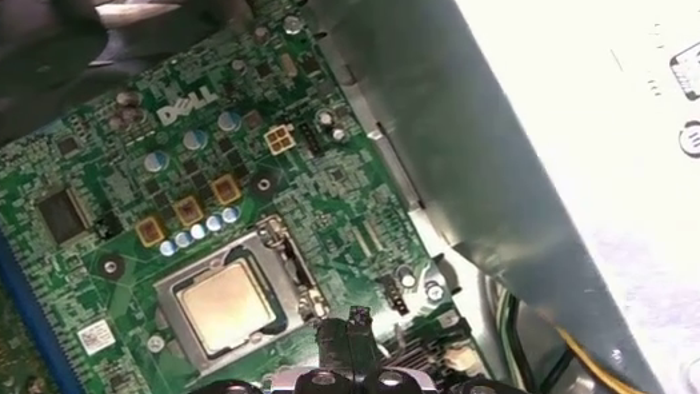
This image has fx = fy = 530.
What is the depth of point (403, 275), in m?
0.230
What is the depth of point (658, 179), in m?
0.092
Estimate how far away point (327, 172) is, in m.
0.232
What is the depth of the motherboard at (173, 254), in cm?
22.2
